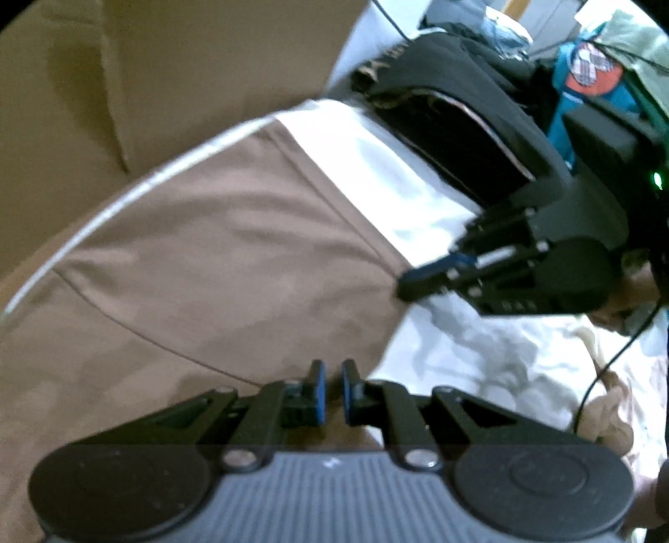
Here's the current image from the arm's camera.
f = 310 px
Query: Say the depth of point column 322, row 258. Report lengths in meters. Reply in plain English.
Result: Point column 322, row 258 appears at a camera distance of 0.199 m.
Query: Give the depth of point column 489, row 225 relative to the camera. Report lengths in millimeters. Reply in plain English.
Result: The distance from the camera to point column 489, row 225 is 198 mm.
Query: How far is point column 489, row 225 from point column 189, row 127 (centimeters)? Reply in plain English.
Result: The real-world distance between point column 489, row 225 and point column 189, row 127 is approximately 25.4 cm.
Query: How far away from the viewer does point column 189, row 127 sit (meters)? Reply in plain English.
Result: From the lens, point column 189, row 127 is about 0.219 m away.
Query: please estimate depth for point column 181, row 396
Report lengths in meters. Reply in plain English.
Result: The range from the camera to point column 181, row 396 is 0.142 m.
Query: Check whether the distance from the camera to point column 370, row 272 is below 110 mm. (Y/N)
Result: N
